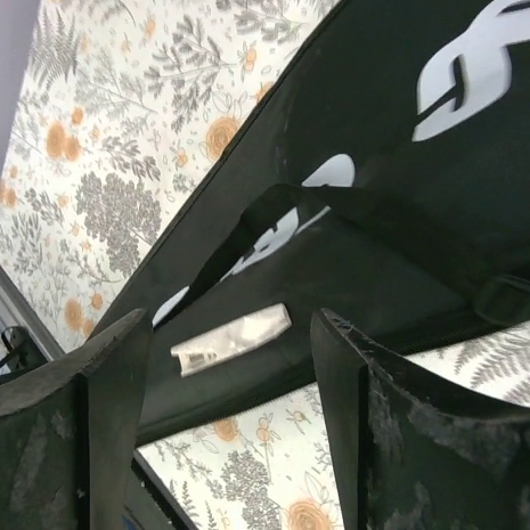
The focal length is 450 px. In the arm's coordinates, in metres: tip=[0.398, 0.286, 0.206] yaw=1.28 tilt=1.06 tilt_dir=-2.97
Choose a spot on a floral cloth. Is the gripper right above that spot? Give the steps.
Floral cloth: at (146, 74)
Going straight down, the gripper lands at: (408, 295)
Gap right in the image ≈ -0.249 m
Gap up in the image ≈ 0.216 m
Image right, in the arm's axes = (cos(yaw), sin(yaw)) = (cos(1.28), sin(1.28)) = (0.287, 0.958)
Image up, in the arm's axes = (-sin(yaw), cos(yaw)) = (-0.958, 0.287)
Move = gap right × image right + gap up × image up = -0.249 × (0.287, 0.958) + 0.216 × (-0.958, 0.287) = (-0.278, -0.177) m
Target = tip + move = (0.398, 0.286) + (-0.278, -0.177) = (0.120, 0.109) m
Length of the move = √((-0.278)² + (-0.177)²) = 0.330 m
Lined up (within 0.02 m)? 0.330 ≥ 0.02, so no
